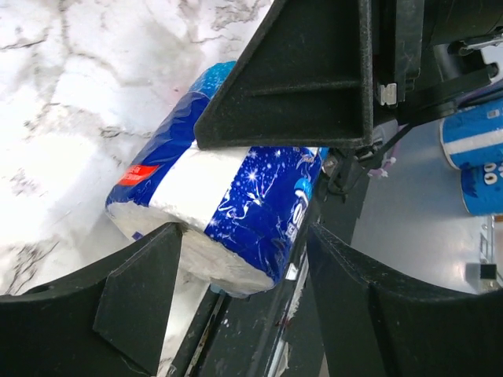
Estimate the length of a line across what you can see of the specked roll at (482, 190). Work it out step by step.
Real size: about 9.5 cm
Endpoints: (482, 166), (482, 214)
Size in pixels = 214 - 166 = 48 px
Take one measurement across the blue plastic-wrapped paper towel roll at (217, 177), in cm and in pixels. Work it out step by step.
Real size: about 9.3 cm
Endpoints: (156, 131), (295, 237)
Size in pixels = sqrt((295 - 156)^2 + (237 - 131)^2) = 175 px
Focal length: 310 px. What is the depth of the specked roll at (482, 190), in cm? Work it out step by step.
Distance = focal length * real size / size in pixels = 310 * 9.5 / 48 = 61.4 cm
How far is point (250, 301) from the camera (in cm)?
26.1
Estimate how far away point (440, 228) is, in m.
0.516
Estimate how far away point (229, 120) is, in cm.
14.1
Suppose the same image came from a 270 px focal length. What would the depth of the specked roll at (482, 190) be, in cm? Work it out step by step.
Distance = focal length * real size / size in pixels = 270 * 9.5 / 48 = 53.4 cm
